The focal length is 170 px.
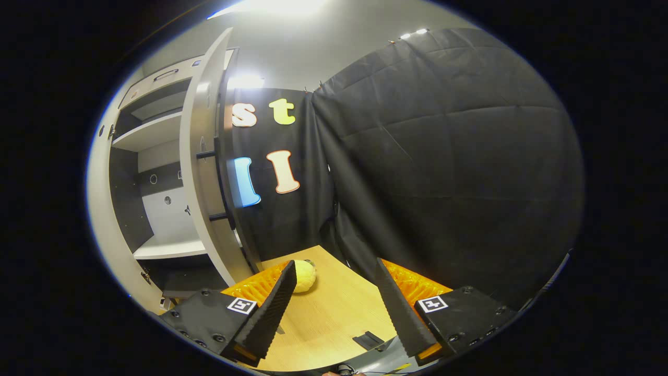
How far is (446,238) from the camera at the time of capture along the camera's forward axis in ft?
1.742

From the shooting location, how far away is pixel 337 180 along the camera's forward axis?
3.576ft

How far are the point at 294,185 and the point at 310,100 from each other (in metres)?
0.921

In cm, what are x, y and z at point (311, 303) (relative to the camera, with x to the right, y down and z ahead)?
(-8.7, 46.4, 47.7)

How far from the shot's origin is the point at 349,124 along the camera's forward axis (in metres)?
0.893

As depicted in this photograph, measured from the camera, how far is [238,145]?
2.637ft

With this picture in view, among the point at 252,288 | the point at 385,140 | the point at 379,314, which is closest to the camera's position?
the point at 252,288

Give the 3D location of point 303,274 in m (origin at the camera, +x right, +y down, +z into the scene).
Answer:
(-0.118, 0.352, 0.542)

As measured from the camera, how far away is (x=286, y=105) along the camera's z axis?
112.0 centimetres

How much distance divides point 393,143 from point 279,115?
87.4cm

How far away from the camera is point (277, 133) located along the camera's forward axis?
1.028m

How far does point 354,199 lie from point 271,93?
1156 millimetres

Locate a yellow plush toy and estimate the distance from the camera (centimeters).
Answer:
(305, 275), 54.0 centimeters

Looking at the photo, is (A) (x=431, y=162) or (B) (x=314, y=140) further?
(B) (x=314, y=140)

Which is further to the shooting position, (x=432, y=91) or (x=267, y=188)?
(x=267, y=188)

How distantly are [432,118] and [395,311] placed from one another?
0.669 meters

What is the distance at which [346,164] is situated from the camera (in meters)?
1.000

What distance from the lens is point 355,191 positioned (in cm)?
95.7
